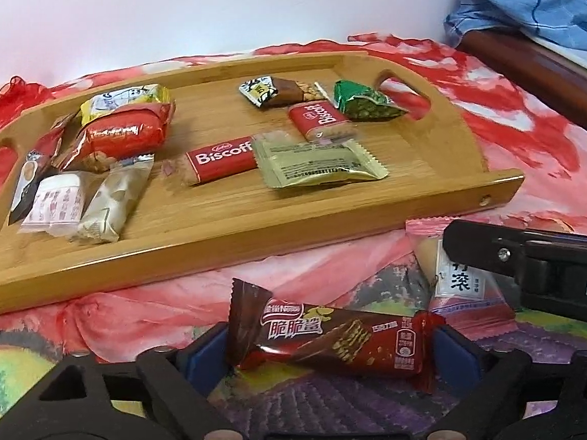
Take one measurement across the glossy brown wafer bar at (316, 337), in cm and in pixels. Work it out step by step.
True size ≈ 7.3 cm
Endpoints: (229, 323), (428, 356)
Size in pixels = sqrt((428 - 229)^2 + (356 - 323)^2) = 202 px
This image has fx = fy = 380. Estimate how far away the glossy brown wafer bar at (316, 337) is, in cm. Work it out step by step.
Distance from the camera = focal length * true size / size in pixels = 380 * 7.3 / 202 = 13.7 cm
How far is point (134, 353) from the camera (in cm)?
14.8
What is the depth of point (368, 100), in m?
0.27
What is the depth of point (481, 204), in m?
0.22
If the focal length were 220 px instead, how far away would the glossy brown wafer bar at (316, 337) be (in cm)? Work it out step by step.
Distance from the camera = focal length * true size / size in pixels = 220 * 7.3 / 202 = 8.0 cm
